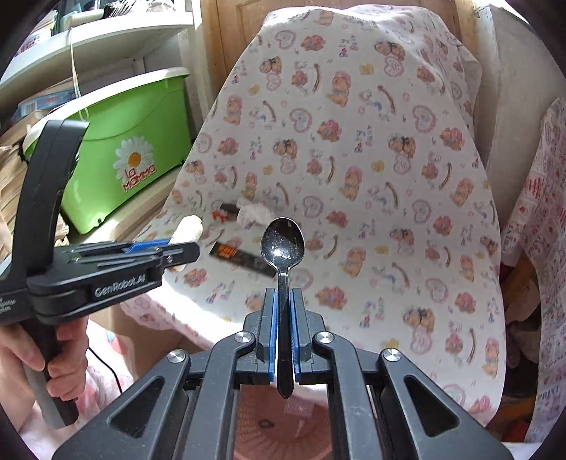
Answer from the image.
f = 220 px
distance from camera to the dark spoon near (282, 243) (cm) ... 15.0
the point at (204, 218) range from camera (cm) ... 35.7
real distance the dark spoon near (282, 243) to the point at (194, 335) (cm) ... 15.6
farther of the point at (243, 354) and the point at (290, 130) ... point at (290, 130)
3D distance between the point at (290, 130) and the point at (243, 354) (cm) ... 29.3
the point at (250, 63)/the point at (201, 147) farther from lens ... point at (201, 147)
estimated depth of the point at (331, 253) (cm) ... 26.7
